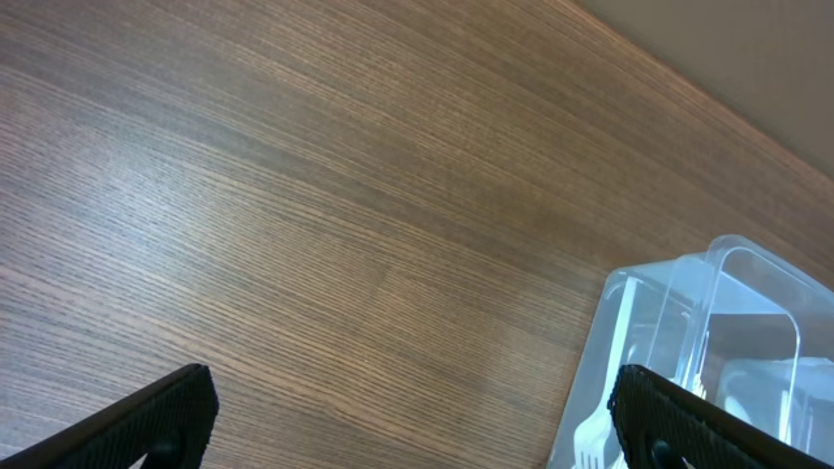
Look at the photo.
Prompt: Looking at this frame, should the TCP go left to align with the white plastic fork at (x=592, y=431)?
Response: No.

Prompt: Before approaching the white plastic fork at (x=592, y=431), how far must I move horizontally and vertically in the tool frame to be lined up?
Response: 0.129 metres to the right / 0.195 metres down.

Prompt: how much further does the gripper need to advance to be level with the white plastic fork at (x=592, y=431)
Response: 0.145 metres.

